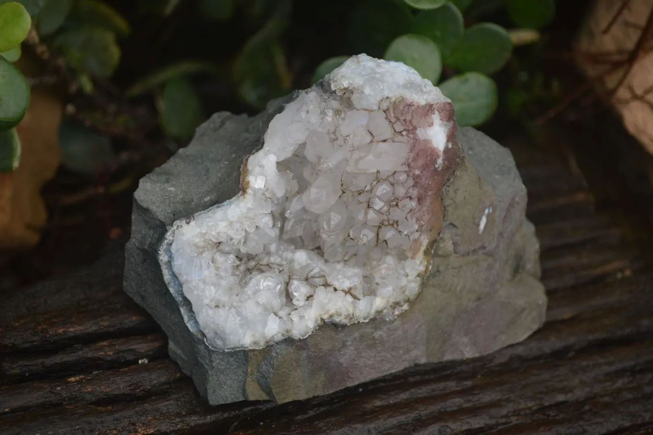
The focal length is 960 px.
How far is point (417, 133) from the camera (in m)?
0.268
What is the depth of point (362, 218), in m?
0.268
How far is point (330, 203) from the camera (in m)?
0.264
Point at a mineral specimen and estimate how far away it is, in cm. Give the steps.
Location: (334, 241)
Edges: (128, 274), (523, 209)
Size in the image = √((523 − 128)² + (274 − 209)²) = 400 px
True size ≈ 11.3 cm
Distance from the camera = focal length × true size ÷ size in the image = 960 × 11.3 ÷ 400 = 27.1 cm
